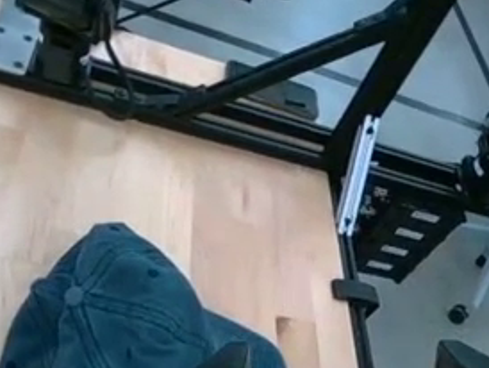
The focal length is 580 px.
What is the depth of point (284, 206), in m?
0.73
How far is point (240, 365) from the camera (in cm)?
9.4
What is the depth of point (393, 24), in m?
0.64
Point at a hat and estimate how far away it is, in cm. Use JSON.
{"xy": [113, 331], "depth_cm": 45.3}
